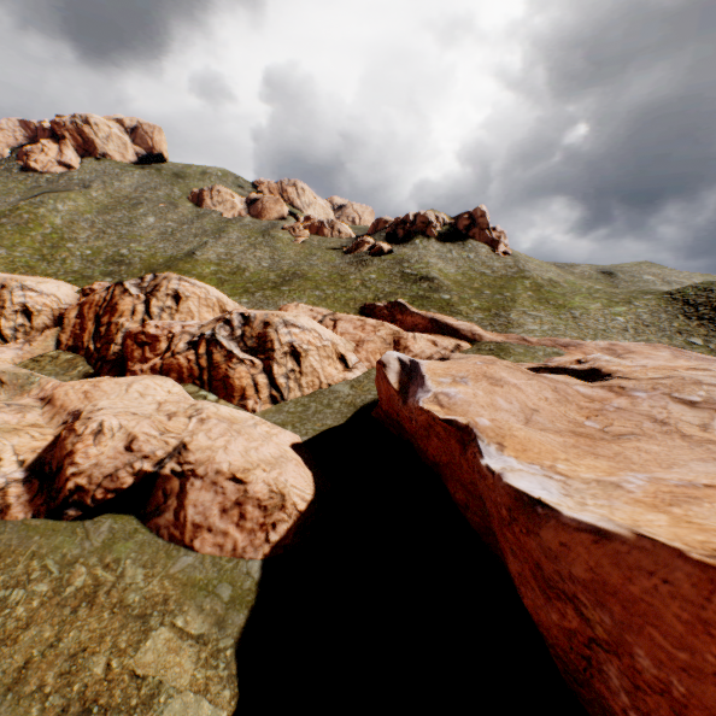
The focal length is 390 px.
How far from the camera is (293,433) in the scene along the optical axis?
25.5m

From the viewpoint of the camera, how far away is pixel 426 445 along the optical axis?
59.8 feet

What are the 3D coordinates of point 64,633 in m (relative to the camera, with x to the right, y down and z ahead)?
(-10.77, 10.11, 13.86)

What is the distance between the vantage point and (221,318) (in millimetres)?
32544

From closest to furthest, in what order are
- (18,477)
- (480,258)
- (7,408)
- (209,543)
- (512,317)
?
(209,543) → (18,477) → (7,408) → (512,317) → (480,258)

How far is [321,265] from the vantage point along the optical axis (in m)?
69.4

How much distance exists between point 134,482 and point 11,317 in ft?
109

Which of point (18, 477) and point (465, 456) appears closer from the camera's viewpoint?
point (465, 456)

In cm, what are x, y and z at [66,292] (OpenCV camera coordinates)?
(-3342, -750, 4451)

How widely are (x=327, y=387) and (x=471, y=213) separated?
60658 mm

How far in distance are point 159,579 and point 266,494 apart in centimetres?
535

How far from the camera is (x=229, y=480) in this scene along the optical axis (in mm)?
18693

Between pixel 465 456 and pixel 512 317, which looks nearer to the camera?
pixel 465 456

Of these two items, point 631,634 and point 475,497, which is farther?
point 475,497

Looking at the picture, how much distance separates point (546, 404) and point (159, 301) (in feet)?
118

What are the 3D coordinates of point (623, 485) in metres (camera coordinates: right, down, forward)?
(7.23, 3.47, 10.40)

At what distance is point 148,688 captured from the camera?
1221 cm

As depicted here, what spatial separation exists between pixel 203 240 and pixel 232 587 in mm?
73298

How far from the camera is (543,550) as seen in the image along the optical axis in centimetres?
898

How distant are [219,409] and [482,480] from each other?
17.3 meters

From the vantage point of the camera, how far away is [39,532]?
698 inches

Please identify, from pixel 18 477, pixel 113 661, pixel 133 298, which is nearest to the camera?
pixel 113 661

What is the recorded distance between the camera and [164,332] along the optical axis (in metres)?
32.4
